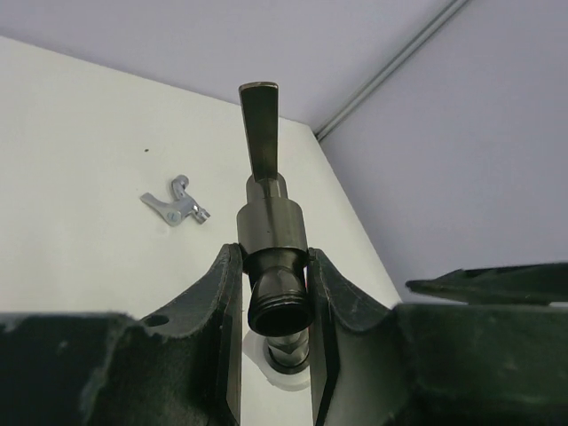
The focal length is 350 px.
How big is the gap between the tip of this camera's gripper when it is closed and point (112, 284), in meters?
0.33

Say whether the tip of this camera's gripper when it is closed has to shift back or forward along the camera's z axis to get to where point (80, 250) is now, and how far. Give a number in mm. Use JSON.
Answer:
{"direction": "forward", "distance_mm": 249}

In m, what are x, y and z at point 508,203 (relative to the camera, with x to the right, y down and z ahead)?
(0.460, -0.023, 0.708)

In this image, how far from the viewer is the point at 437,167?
0.81 meters

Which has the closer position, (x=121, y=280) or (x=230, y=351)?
(x=230, y=351)

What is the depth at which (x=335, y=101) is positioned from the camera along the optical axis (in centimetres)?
93.8

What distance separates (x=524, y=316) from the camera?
35 mm

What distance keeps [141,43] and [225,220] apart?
0.34m

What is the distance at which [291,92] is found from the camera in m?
0.84

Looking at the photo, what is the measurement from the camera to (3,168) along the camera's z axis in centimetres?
39.3

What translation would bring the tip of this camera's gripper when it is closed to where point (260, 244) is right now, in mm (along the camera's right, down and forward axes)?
(-6, -7, -15)

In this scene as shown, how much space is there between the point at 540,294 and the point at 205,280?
0.19 m

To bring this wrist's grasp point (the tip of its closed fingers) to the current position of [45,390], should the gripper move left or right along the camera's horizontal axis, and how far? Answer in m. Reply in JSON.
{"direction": "left", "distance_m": 0.017}

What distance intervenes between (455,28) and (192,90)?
607mm

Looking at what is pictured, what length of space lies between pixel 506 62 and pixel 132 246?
31.27 inches

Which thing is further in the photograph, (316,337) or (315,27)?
(315,27)

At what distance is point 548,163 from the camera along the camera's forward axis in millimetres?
665

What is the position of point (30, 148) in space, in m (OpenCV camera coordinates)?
(-0.315, -0.082, 0.426)

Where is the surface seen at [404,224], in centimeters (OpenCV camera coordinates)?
(29.5, 2.5, 86.1)

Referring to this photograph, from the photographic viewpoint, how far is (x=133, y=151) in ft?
1.74

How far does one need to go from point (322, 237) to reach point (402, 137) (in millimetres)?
352

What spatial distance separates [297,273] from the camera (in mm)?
134

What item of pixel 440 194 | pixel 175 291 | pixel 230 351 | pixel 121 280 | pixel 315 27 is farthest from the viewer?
pixel 440 194

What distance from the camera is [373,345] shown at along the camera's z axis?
45 mm

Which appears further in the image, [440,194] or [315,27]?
[440,194]

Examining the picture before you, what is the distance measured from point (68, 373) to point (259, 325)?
0.10 metres

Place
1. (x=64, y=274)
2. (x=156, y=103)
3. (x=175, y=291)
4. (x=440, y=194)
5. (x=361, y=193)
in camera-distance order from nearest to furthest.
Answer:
(x=64, y=274) < (x=175, y=291) < (x=156, y=103) < (x=440, y=194) < (x=361, y=193)
